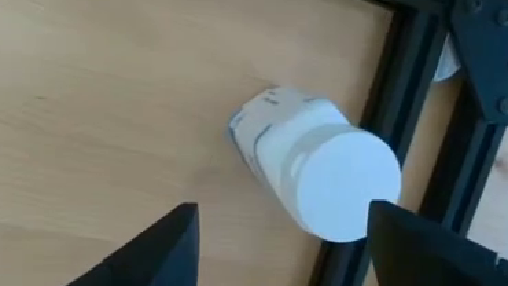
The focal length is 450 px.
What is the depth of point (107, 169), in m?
0.21
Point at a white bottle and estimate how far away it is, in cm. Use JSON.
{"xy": [328, 168], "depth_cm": 15.0}
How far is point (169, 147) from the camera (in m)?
0.22
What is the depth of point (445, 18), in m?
0.22
